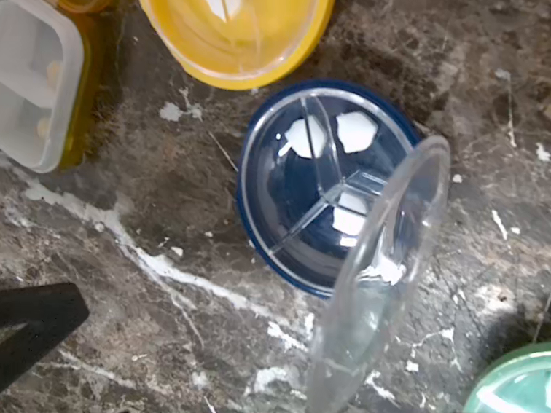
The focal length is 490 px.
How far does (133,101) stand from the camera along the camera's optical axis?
220 millimetres

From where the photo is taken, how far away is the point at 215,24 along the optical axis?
18.1 centimetres

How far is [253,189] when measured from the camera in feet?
0.605

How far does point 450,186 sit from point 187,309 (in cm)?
13.4

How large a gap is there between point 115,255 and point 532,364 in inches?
7.36

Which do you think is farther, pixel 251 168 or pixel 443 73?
pixel 251 168

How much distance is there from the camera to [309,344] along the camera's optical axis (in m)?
0.213

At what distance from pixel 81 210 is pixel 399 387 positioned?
16.2cm

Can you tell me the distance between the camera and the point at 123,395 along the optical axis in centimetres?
27.8

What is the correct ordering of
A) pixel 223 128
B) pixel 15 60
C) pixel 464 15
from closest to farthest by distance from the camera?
pixel 464 15, pixel 223 128, pixel 15 60

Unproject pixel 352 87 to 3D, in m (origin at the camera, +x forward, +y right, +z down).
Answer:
(0.156, 0.026, -0.036)

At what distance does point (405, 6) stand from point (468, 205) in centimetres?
6.7

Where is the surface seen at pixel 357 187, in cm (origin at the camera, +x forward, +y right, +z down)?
(17.3, 3.0, -0.7)

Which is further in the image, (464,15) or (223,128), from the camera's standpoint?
(223,128)

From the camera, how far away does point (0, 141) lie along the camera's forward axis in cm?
24.1

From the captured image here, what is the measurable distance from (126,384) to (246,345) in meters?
0.080

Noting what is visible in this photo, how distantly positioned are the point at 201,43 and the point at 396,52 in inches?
2.75

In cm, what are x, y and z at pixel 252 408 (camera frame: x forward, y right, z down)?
(23.9, -0.7, 8.6)

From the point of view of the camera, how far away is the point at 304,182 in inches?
7.14

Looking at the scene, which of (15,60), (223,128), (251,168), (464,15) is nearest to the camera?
(464,15)

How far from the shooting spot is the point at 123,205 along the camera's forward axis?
240 mm

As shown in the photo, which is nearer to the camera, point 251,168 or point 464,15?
point 464,15

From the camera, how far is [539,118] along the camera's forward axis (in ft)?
0.468
